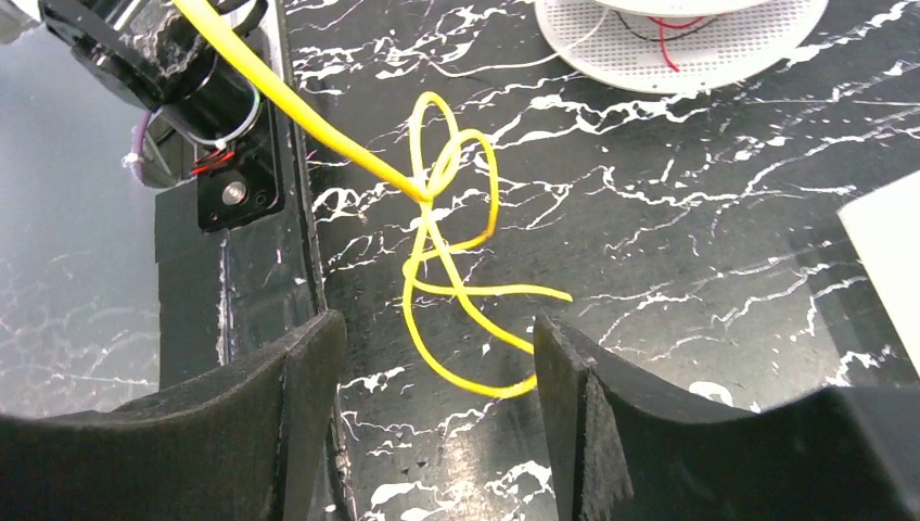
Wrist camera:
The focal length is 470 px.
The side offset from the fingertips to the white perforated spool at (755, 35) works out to 208 mm to the right.
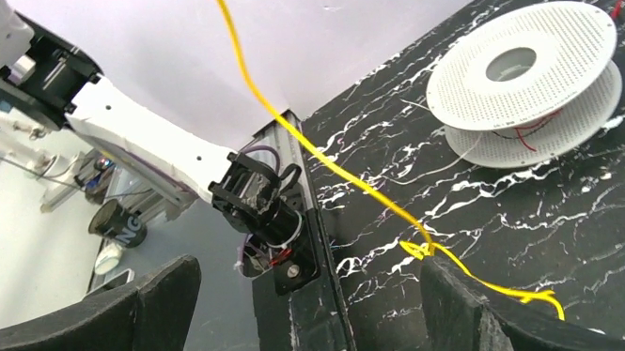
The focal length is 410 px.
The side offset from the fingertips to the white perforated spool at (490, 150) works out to 206 mm to the right.
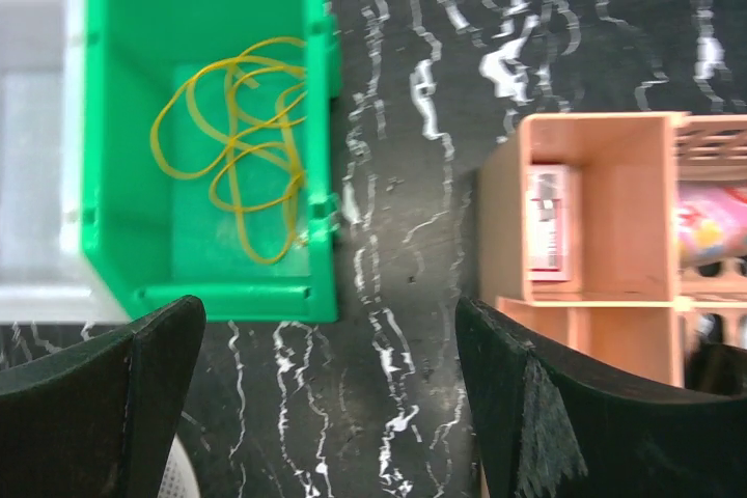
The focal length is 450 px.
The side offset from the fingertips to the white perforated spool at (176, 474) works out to 103 mm to the left.
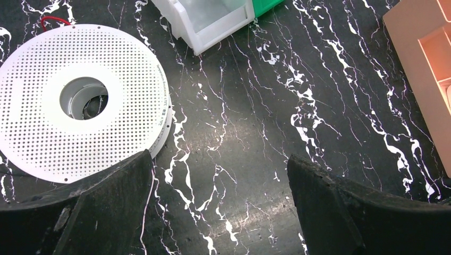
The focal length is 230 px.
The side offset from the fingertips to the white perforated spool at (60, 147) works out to 177 mm to the left.
